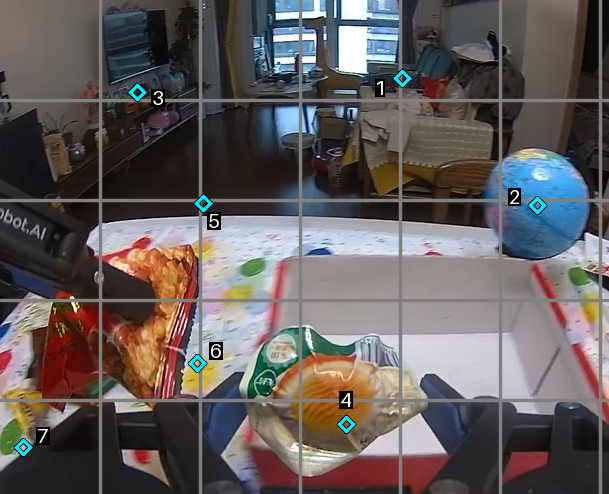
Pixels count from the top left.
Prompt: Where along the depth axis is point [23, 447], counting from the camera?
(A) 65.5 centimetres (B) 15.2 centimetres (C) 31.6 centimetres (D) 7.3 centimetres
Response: C

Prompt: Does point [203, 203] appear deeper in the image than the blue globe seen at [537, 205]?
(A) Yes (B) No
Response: A

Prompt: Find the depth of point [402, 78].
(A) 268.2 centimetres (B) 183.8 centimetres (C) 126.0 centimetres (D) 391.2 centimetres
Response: A

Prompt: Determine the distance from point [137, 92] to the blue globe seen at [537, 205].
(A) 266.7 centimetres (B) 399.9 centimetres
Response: B

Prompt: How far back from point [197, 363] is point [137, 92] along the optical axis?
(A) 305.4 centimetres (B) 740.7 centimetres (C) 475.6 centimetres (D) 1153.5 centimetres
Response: A

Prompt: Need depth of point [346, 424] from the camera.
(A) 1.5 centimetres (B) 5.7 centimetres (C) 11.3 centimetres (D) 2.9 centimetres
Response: C

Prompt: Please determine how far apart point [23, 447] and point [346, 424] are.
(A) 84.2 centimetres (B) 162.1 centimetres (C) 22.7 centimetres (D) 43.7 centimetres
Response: D

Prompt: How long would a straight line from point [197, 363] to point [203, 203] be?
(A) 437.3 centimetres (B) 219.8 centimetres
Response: B

